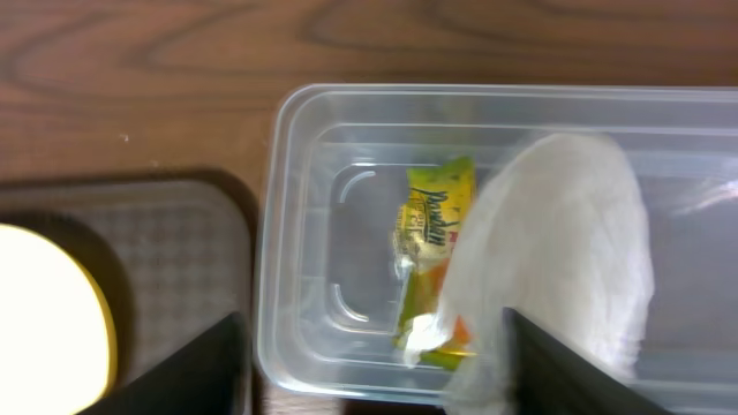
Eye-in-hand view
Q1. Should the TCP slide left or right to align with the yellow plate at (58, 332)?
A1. Easy: left.

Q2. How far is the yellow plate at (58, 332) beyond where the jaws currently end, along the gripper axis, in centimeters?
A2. 11.9 centimeters forward.

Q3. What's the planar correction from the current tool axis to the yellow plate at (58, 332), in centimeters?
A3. You'd move 20.9 centimeters left and 11.1 centimeters down.

